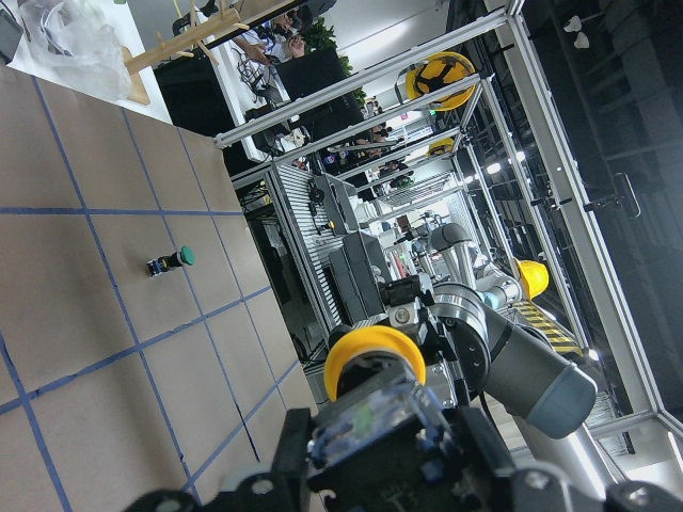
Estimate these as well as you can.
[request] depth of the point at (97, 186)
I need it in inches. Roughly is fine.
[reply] Close to 34 in.
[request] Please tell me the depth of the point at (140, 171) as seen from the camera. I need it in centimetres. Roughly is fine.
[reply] Roughly 103 cm.
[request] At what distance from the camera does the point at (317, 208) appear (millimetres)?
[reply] I'd estimate 2599 mm.
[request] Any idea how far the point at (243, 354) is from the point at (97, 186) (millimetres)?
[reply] Roughly 512 mm.
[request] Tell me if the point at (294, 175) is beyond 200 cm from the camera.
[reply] yes
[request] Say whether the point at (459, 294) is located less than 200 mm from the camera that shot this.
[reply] no
